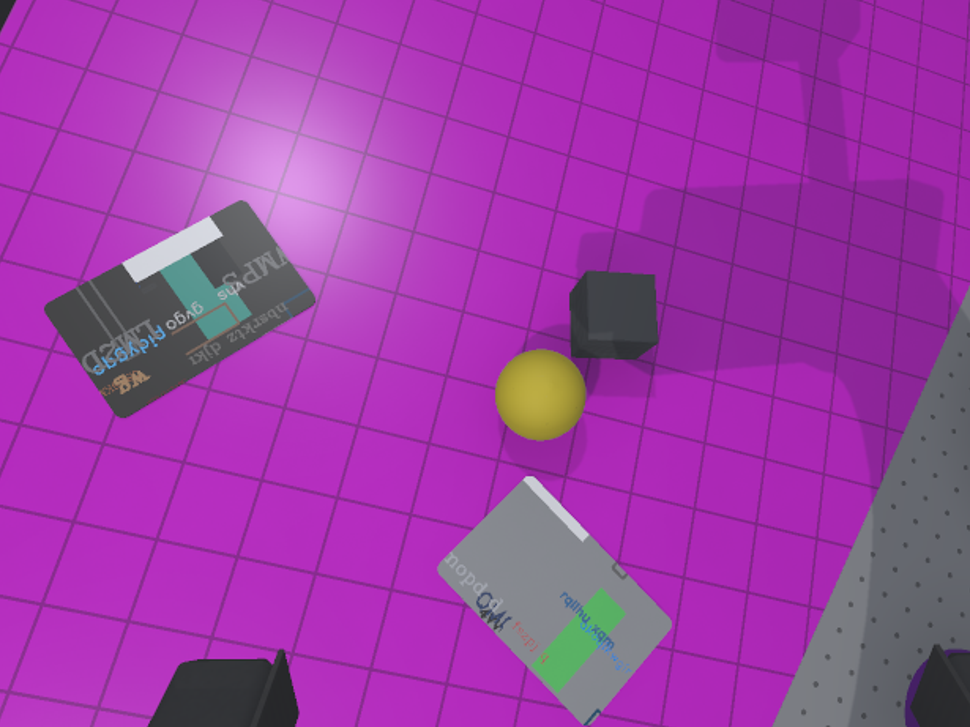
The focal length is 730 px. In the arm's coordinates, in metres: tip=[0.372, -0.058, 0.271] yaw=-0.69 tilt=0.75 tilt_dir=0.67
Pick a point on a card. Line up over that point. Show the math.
Card: pixel (555, 598)
Where the gripper would land, going straight down: (456, 588)
Offset right in the image ≈ 0.040 m
Offset up in the image ≈ -0.005 m
Image right, in the arm's axes = (cos(yaw), sin(yaw)) = (cos(-0.69), sin(-0.69)) = (0.771, -0.637)
Image up, in the arm's axes = (-sin(yaw), cos(yaw)) = (0.637, 0.771)
Move = offset right × image right + offset up × image up = 0.040 × (0.771, -0.637) + (-0.005) × (0.637, 0.771) = (0.028, -0.029) m
Goal = tip + move = (0.372, -0.058) + (0.028, -0.029) = (0.400, -0.087) m
Distance to move = √(0.028² + (-0.029)²) = 0.040 m
Lined up before the move (within 0.02 m)? 0.040 ≥ 0.02, so no
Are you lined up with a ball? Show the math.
Ball: pixel (540, 395)
Where the gripper would land, going straight down: (456, 588)
Offset right in the image ≈ 0.027 m
Offset up in the image ≈ 0.071 m
Image right, in the arm's axes = (cos(yaw), sin(yaw)) = (cos(-0.69), sin(-0.69)) = (0.771, -0.637)
Image up, in the arm's axes = (-sin(yaw), cos(yaw)) = (0.637, 0.771)
Move = offset right × image right + offset up × image up = 0.027 × (0.771, -0.637) + 0.071 × (0.637, 0.771) = (0.066, 0.038) m
Goal = tip + move = (0.372, -0.058) + (0.066, 0.038) = (0.438, -0.020) m
Distance to move = √(0.066² + 0.038²) = 0.076 m
Lined up (within 0.02 m)? 0.076 ≥ 0.02, so no
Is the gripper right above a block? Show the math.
Block: pixel (612, 316)
Where the gripper would land, going straight down: (456, 588)
Offset right in the image ≈ 0.058 m
Offset up in the image ≈ 0.106 m
Image right, in the arm's axes = (cos(yaw), sin(yaw)) = (cos(-0.69), sin(-0.69)) = (0.771, -0.637)
Image up, in the arm's axes = (-sin(yaw), cos(yaw)) = (0.637, 0.771)
Move = offset right × image right + offset up × image up = 0.058 × (0.771, -0.637) + 0.106 × (0.637, 0.771) = (0.112, 0.045) m
Goal = tip + move = (0.372, -0.058) + (0.112, 0.045) = (0.484, -0.013) m
Distance to move = √(0.112² + 0.045²) = 0.121 m
Lined up (within 0.02 m)? 0.121 ≥ 0.02, so no
